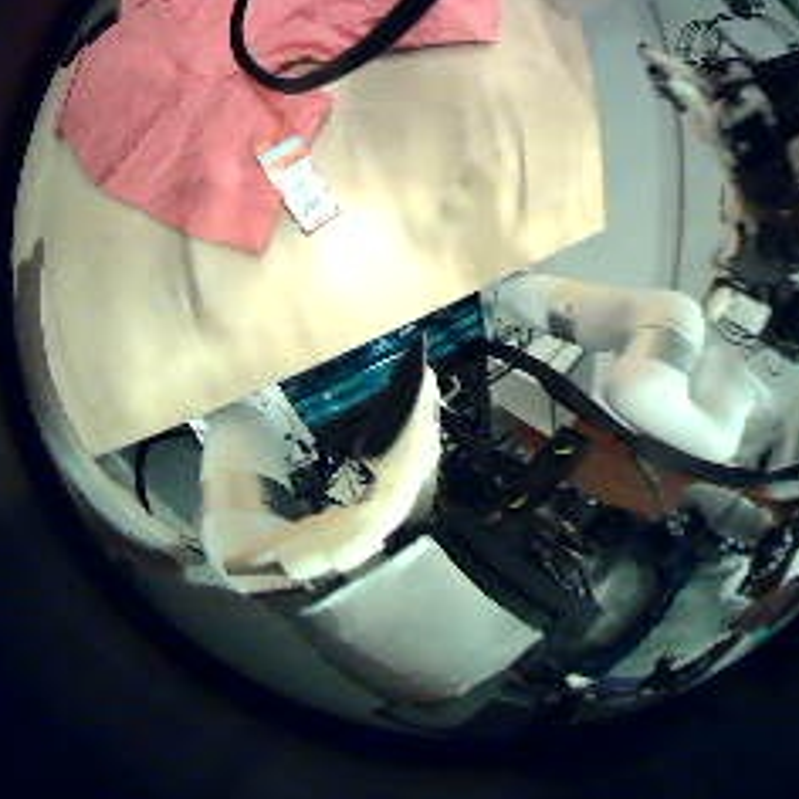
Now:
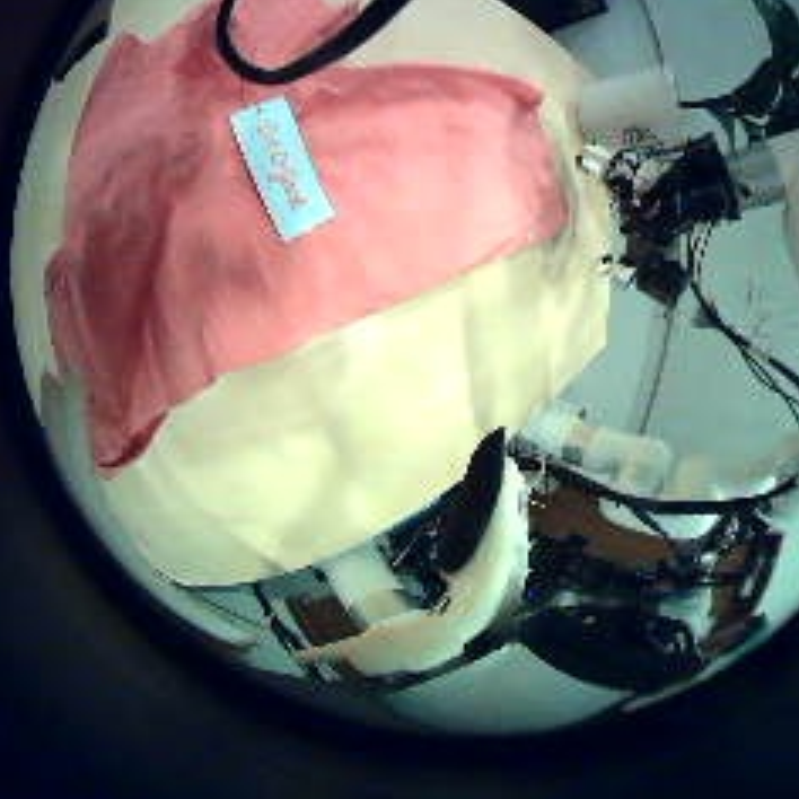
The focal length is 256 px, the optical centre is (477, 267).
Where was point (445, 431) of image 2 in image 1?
[357, 224]
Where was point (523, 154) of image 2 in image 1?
out of view
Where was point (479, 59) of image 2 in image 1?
out of view
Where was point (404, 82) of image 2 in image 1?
out of view
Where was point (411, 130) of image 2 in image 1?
out of view
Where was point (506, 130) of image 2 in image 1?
out of view
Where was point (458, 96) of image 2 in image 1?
out of view
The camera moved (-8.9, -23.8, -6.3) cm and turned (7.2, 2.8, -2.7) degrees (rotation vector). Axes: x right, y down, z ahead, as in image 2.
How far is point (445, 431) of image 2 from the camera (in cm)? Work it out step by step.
Match in image 1: (357, 224)
Lens distortion: too large to triangulate
Estimated depth: about 30.4 cm
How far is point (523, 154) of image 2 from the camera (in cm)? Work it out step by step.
Match in image 1: out of view, so can't triangulate
Estimated depth: about 35.3 cm
